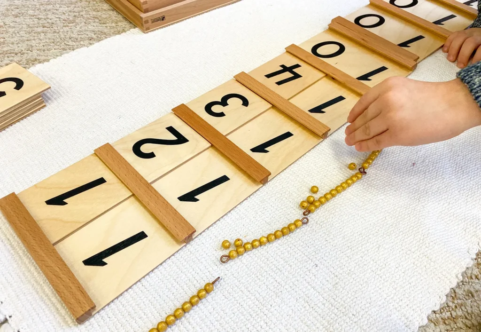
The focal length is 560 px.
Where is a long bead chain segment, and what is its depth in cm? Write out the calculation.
Location: (260, 240)
Endpoints: (220, 257), (307, 220)
Apparent size = √((307 − 220)² + (257 − 220)²) = 95 px
True size ≈ 7.3 cm
Distance = focal length × true size ÷ apparent size = 560 × 7.3 ÷ 95 = 43.0 cm
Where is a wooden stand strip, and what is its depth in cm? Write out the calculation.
Location: (146, 194)
Endpoints: (100, 147), (191, 238)
Apparent size = √((191 − 100)² + (238 − 147)²) = 129 px
True size ≈ 10.1 cm
Distance = focal length × true size ÷ apparent size = 560 × 10.1 ÷ 129 = 43.8 cm
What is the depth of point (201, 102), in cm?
52.2
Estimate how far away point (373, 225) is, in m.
0.45
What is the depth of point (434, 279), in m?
0.42
